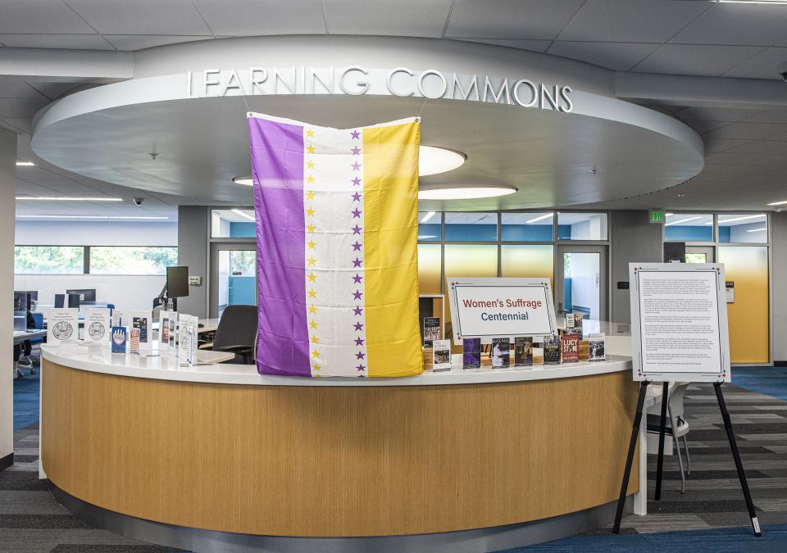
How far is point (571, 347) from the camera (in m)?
3.592
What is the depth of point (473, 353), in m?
3.393
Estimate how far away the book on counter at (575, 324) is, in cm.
383.6
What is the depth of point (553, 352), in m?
3.547
